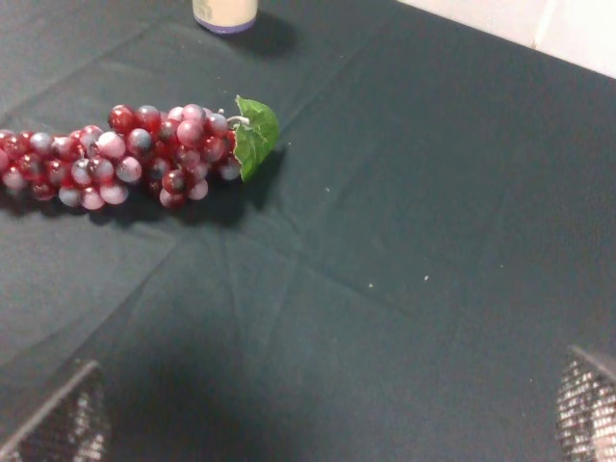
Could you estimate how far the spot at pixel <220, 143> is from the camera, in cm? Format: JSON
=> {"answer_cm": 44.1}
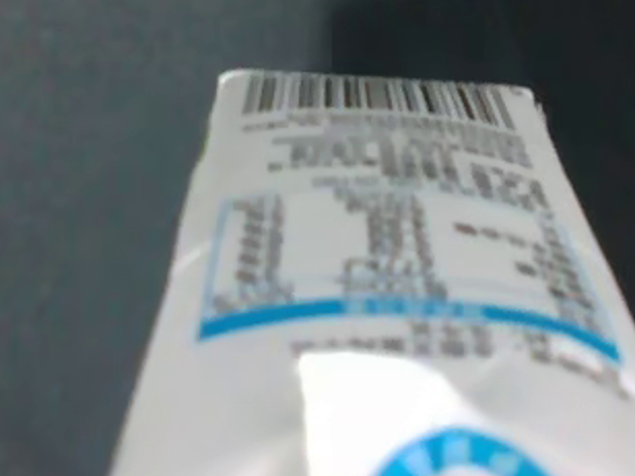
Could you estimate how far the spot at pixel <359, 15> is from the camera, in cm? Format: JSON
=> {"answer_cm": 18.8}
